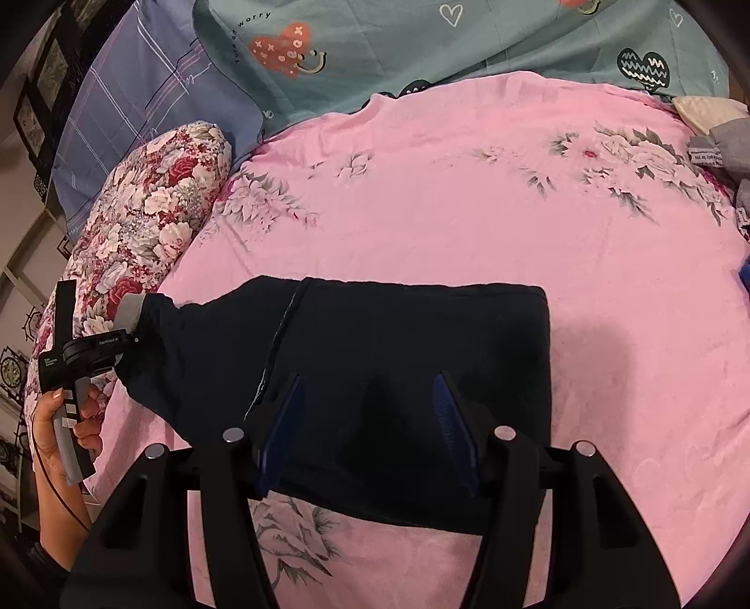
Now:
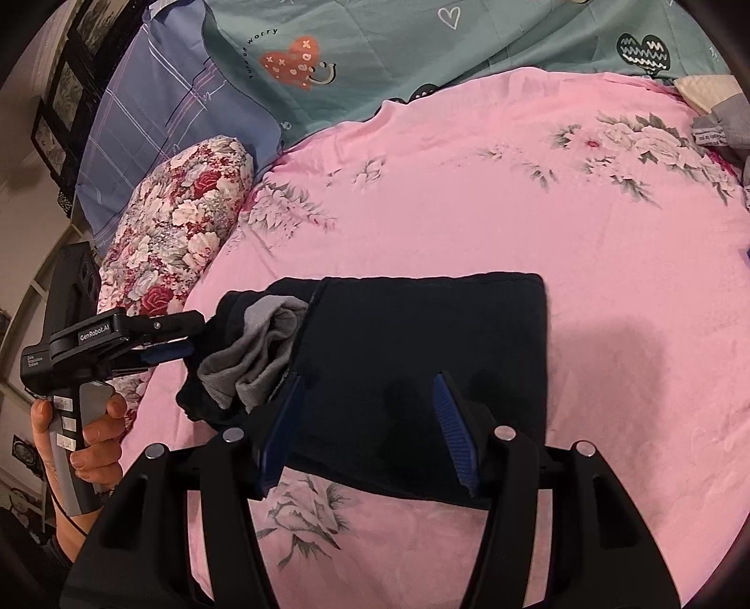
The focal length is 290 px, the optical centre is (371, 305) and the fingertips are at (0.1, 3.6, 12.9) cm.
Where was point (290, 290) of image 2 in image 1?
[267, 290]
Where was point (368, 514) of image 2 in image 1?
[360, 540]
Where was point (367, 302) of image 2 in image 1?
[355, 307]
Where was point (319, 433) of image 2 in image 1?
[303, 455]
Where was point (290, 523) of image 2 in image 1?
[274, 548]
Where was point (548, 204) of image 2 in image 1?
[546, 211]
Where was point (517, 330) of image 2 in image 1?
[519, 343]
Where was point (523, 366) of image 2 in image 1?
[527, 385]
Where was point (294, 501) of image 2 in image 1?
[277, 524]
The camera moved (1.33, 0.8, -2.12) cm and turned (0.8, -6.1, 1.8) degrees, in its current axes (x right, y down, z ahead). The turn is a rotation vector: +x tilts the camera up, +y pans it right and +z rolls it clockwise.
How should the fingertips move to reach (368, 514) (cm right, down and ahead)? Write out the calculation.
Match in image 1: (360, 540)
Lens distortion: too large to triangulate
Depth by eye ≈ 14.7 cm
Right of the camera ≈ -0.2 cm
Down from the camera ≈ 13.2 cm
Offset = (right, down, depth) - fingertips = (-0.2, 13.2, 14.7) - (0.1, 3.6, 12.9) = (-0.3, 9.6, 1.8) cm
Between the fingers? no
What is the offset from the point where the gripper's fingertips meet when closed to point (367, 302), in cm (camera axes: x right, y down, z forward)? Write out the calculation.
Match in image 1: (355, 307)
Lens distortion: small
Corrected for the turn = (355, 307) rotated by (-0.8, 6.1, -1.8) degrees = (386, 311)
Disparity in x = 386 - 367 = 19 px
Pixels from centre = 386 - 371 = 15 px
Depth = (focal length * move right - pixels from centre * move ahead) / disparity = (290 * 1.33 - 15 * (-2.12)) / 19 = (385.7 - (-31.8)) / 19 = 417.5 / 19 = 22.0 cm
Right of the camera = (x - centre x) * depth / focal length = (367 - 371) * 22.0 / 290 = -0.3 cm
Down from the camera = (y - centre y) * depth / focal length = (302 - 305) * 22.0 / 290 = -0.2 cm
Offset = (right, down, depth) - fingertips = (-0.3, -0.2, 22.0) - (0.1, 3.6, 12.9) = (-0.4, -3.8, 9.1) cm
Between the fingers? no
